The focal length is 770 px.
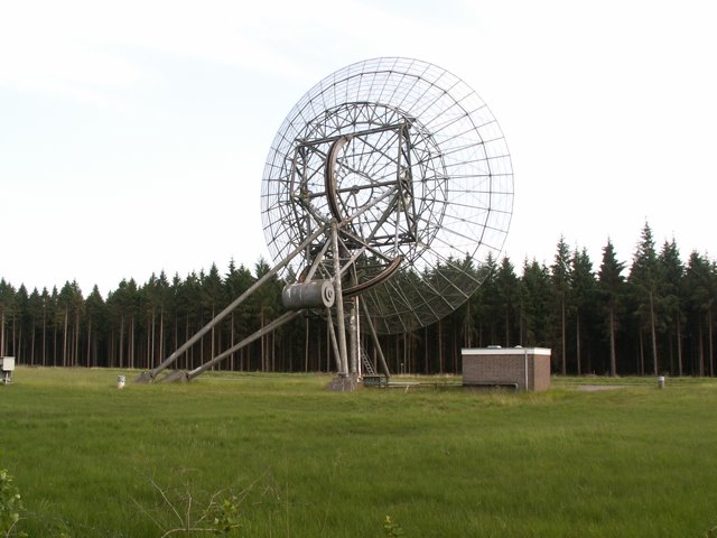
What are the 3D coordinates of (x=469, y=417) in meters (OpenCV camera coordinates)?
(3.26, 4.34, 22.61)

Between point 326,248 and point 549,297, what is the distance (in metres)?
44.4

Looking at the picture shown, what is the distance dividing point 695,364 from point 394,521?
251 feet

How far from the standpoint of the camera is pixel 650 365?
262ft

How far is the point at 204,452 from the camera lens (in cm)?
1420

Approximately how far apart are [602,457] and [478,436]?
12.4 feet

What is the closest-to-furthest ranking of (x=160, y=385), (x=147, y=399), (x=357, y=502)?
1. (x=357, y=502)
2. (x=147, y=399)
3. (x=160, y=385)

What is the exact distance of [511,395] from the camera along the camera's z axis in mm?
32562

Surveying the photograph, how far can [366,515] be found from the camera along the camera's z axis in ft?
29.1

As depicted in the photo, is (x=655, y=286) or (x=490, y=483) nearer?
(x=490, y=483)

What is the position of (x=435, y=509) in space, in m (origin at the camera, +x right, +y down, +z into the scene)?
(0.91, 2.86, 9.19)

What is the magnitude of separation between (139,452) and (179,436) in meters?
2.36

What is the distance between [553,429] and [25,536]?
1467cm

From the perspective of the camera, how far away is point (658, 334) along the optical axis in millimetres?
76000

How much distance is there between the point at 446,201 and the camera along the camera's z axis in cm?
4009

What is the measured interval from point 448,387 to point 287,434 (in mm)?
20289

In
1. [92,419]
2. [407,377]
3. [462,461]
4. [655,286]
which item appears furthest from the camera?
[655,286]

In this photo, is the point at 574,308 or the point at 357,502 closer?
the point at 357,502

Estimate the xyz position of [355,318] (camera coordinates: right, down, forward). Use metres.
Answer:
(-0.14, 2.56, 39.72)

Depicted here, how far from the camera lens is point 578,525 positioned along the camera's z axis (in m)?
8.12

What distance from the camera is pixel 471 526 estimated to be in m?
8.11

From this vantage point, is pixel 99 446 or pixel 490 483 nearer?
pixel 490 483

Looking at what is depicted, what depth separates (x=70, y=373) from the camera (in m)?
57.8
